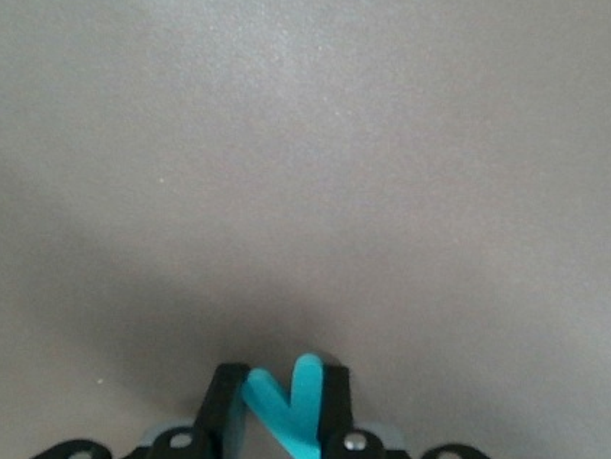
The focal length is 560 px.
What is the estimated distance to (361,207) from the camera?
158 millimetres

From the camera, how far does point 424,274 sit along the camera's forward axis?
15.9 cm

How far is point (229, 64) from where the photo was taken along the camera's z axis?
0.156 metres

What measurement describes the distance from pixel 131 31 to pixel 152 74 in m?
0.014

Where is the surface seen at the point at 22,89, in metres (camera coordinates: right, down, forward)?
(-0.080, -0.040, 0.159)

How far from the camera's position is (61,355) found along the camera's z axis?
0.164 m

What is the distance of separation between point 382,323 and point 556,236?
0.055 meters

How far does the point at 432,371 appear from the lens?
0.161 m

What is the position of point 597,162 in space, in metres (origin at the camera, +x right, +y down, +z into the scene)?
(0.083, -0.019, 0.155)

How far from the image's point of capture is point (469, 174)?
0.156 metres

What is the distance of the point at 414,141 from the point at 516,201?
0.033m

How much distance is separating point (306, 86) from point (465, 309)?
0.254 ft

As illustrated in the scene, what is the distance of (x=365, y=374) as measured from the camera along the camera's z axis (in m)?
0.161

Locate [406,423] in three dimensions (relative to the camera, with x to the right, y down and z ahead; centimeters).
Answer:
(2.9, 5.5, 16.2)

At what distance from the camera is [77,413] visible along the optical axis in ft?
0.542

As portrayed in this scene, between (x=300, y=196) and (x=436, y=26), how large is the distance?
0.061 m

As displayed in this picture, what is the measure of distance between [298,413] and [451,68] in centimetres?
10.3

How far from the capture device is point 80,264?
0.531 feet
